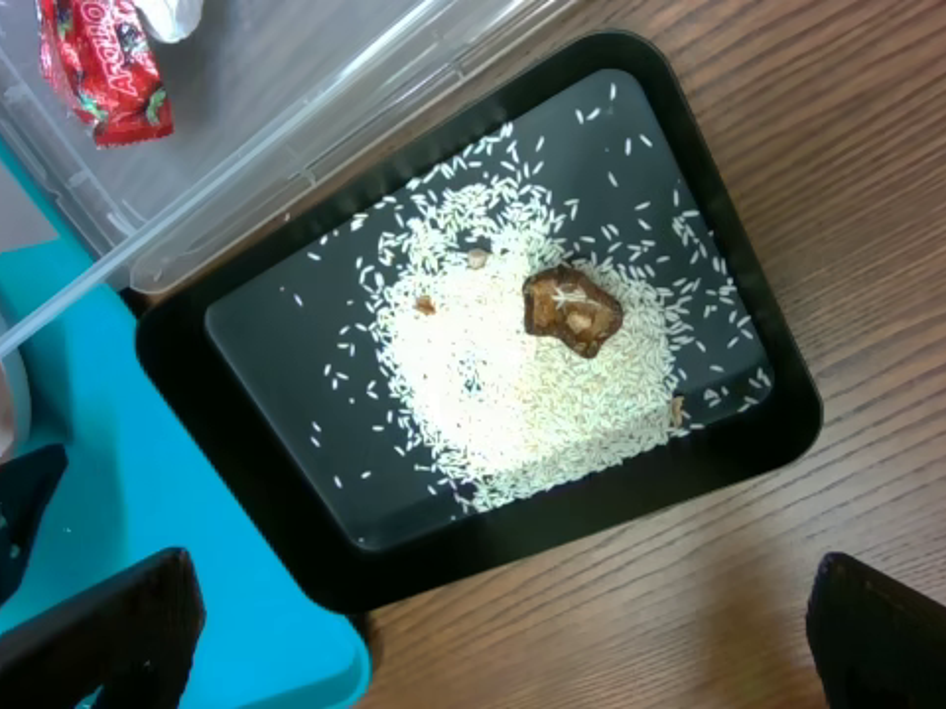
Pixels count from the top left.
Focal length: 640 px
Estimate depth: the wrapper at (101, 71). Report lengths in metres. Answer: Approximately 0.248 m.
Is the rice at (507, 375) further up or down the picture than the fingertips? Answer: Up.
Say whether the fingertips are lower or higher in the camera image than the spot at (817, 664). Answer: Higher.
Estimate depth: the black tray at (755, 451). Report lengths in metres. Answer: Approximately 0.286 m.
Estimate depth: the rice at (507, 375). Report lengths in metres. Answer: Approximately 0.313 m.
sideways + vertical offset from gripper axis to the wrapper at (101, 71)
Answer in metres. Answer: Left by 0.157 m, up by 0.068 m.
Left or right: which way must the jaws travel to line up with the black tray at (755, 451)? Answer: Right.
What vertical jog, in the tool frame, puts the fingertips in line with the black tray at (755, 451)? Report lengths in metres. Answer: Down by 0.088 m.
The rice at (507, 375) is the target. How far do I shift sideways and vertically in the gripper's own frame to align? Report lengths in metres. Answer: Right by 0.002 m, down by 0.069 m.
